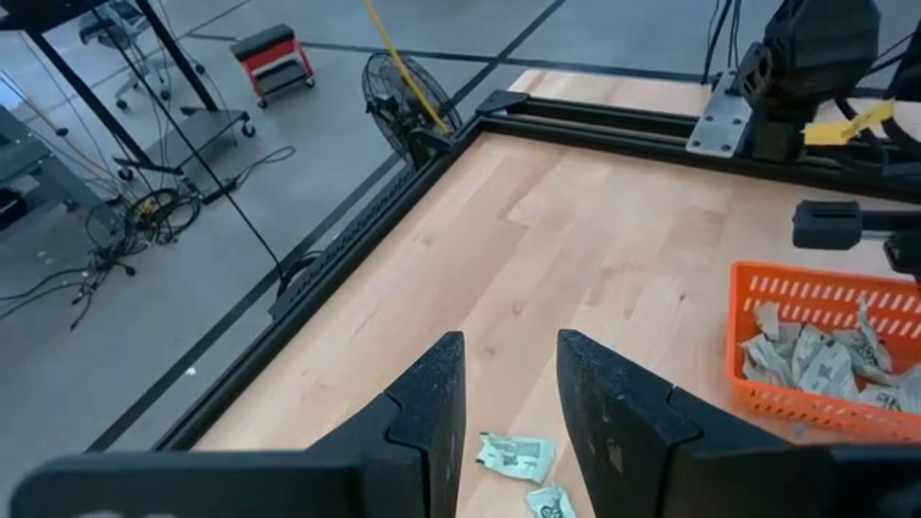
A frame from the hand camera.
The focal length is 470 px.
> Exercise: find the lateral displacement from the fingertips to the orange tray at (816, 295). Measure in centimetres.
Estimate: 26.3 centimetres to the right.
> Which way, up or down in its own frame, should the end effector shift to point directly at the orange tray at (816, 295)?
Shift down.
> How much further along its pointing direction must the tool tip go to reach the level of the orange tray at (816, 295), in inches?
Around 9.2 inches forward.
